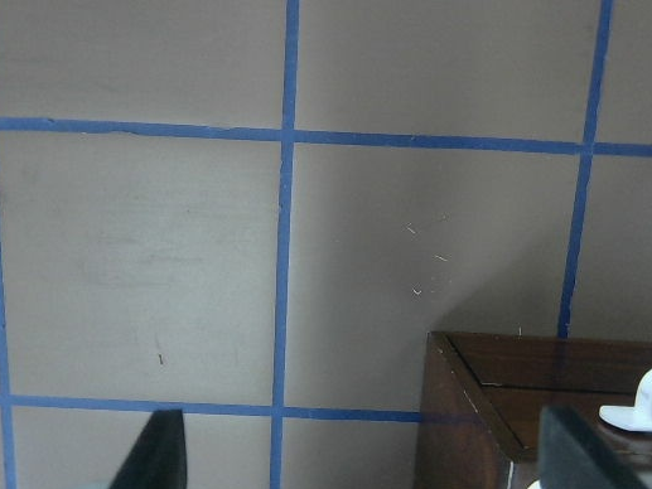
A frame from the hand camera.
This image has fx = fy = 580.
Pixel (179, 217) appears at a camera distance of 47.9 cm.
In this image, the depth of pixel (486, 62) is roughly 46.4 cm.
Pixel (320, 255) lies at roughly 48.4 cm from the camera.
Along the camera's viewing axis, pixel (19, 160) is 47.0 cm out.
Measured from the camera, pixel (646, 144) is 47.4 cm away.
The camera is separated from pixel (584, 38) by 46.3 cm.
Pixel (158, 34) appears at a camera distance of 45.8 cm.
